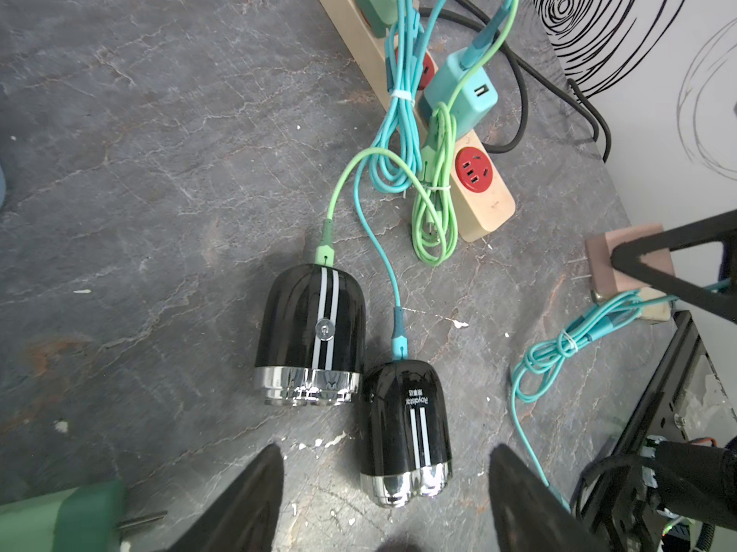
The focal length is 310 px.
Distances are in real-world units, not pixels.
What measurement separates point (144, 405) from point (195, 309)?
45mm

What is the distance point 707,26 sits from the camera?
37.9 cm

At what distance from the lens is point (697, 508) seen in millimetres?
259

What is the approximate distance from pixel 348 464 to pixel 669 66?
63.2cm

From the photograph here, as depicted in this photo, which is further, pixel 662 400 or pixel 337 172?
pixel 662 400

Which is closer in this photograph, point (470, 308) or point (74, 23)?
point (74, 23)

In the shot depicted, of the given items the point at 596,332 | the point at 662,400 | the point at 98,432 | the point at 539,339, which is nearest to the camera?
the point at 98,432

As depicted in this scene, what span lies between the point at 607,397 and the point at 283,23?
44.7 cm

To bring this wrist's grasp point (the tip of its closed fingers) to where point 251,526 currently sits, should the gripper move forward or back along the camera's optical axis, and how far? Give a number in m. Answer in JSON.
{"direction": "back", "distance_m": 0.022}

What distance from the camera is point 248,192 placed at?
0.19 meters

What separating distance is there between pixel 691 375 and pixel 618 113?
1.282ft

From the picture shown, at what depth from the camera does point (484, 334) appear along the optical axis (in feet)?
0.84

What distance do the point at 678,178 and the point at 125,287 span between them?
0.66m

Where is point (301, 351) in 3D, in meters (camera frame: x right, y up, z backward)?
(-0.032, -0.034, -0.151)

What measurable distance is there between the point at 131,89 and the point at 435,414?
0.787ft

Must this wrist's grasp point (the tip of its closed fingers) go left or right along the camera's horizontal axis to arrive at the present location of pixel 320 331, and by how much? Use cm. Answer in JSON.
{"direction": "left", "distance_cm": 3.0}

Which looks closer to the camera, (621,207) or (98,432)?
(98,432)

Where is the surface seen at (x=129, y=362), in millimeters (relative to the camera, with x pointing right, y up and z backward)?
(-109, -37, -148)

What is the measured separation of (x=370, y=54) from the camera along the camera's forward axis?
0.811 ft

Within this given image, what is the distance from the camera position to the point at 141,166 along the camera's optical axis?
0.17 meters

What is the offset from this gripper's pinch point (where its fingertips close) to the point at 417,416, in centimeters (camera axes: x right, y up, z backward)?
(2.1, -2.3, -7.7)

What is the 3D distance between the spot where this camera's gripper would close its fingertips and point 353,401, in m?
0.10

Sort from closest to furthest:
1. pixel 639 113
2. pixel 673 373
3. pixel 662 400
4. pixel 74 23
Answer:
pixel 74 23
pixel 662 400
pixel 673 373
pixel 639 113

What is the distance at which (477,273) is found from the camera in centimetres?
27.0

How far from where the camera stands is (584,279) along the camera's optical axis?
1.152ft

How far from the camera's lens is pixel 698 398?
40.6 cm

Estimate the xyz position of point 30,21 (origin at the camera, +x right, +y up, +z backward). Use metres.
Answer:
(-0.166, 0.118, -0.165)
